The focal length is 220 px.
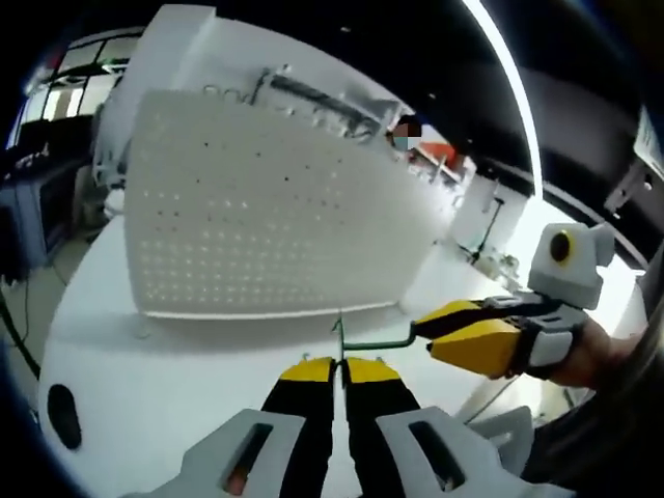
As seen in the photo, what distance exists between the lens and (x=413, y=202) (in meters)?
0.480

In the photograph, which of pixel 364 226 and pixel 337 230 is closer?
pixel 337 230

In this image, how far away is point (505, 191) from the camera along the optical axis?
13.281 ft

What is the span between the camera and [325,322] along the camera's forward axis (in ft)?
1.619

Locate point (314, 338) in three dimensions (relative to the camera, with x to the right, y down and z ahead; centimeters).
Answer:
(-4.2, 17.7, 43.5)

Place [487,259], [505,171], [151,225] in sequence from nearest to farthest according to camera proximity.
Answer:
[151,225] < [487,259] < [505,171]

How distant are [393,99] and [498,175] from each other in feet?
11.185

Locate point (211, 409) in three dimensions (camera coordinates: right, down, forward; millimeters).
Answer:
(-175, 220, 217)

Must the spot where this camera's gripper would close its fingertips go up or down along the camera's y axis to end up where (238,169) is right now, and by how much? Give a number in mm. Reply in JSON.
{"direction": "up", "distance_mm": 167}

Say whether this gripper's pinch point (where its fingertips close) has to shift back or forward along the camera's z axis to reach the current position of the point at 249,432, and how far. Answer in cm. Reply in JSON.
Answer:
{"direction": "back", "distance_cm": 7.9}

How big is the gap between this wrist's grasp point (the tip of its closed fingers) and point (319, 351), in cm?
31.8

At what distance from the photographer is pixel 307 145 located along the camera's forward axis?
0.986ft

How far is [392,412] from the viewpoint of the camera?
56 mm

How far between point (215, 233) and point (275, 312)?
0.723 ft

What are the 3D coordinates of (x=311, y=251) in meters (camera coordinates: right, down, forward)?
(-0.043, -0.004, 0.409)

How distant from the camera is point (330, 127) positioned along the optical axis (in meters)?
2.103

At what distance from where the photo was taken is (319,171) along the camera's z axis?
13.10 inches

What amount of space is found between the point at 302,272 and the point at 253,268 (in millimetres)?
99

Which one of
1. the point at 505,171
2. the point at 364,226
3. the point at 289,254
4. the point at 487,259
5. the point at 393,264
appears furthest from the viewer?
the point at 505,171

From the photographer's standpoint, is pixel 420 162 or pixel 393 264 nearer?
pixel 393 264

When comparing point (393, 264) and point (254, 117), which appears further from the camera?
point (393, 264)

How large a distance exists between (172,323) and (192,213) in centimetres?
21.5

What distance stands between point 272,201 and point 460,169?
195.90 inches

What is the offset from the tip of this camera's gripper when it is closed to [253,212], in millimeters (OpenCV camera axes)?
(-121, -113, 191)

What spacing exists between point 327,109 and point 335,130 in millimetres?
639

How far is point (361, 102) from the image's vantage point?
8.500 feet

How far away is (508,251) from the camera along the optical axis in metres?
3.810
